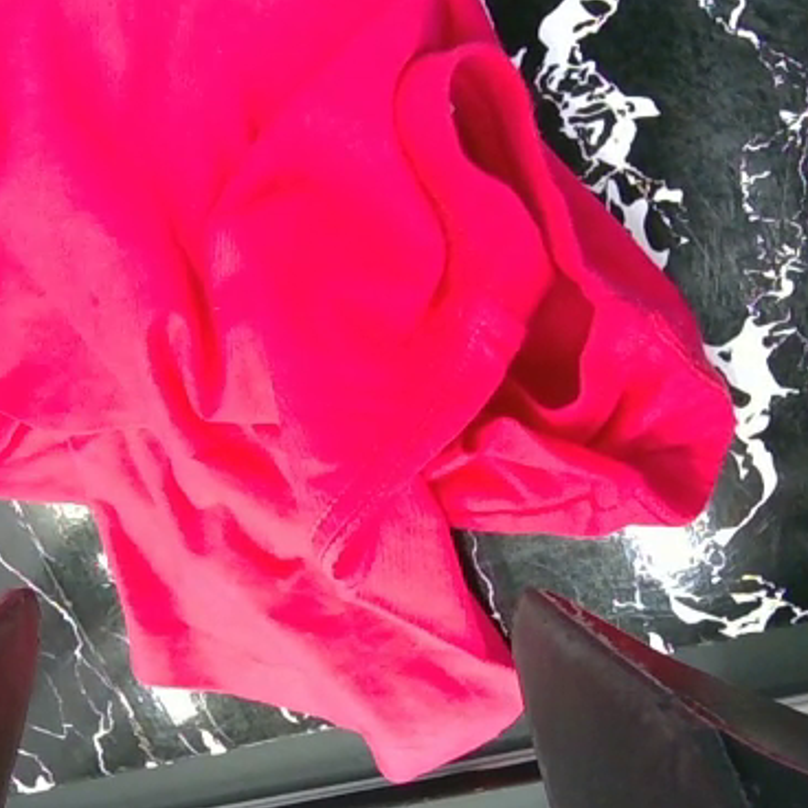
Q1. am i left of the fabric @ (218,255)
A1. nope

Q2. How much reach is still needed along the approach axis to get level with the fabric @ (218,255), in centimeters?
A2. 14.4

